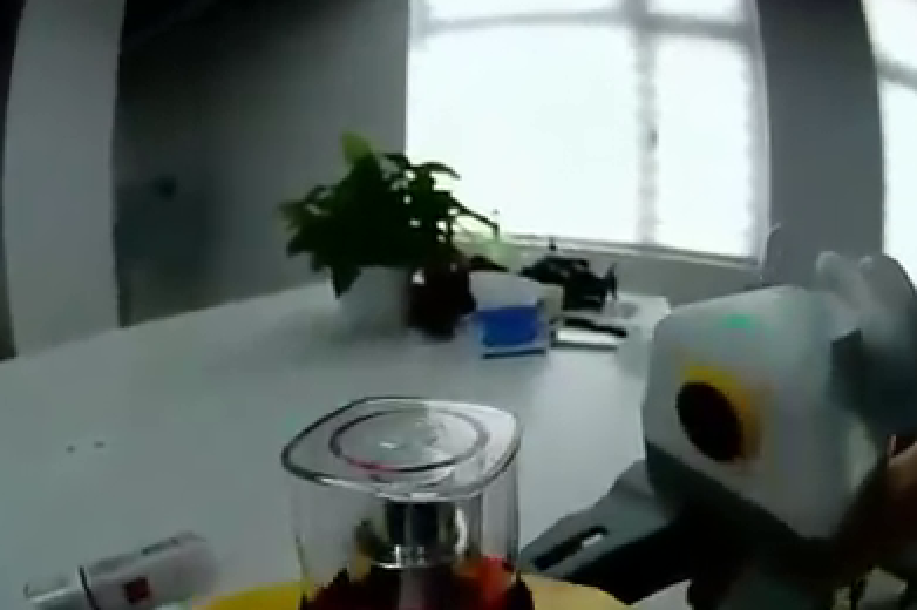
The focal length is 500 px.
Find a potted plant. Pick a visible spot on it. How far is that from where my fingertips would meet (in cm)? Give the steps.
Where the fingertips would meet: pixel (392, 563), depth ~ 12.4 cm
Potted plant: pixel (381, 228), depth ~ 88.7 cm
Forward = object depth - fingertip depth = 88.7 - 12.4 = 76.3 cm
Right of the fingertips ~ -3.6 cm
Down from the fingertips ~ -31.3 cm
Distance = sqrt(forward**2 + right**2 + down**2) = sqrt(76.3**2 + (-3.6)**2 + (-31.3)**2) = 82.5 cm
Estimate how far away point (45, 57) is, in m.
1.65
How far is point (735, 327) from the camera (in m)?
0.10
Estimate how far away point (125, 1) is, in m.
2.05
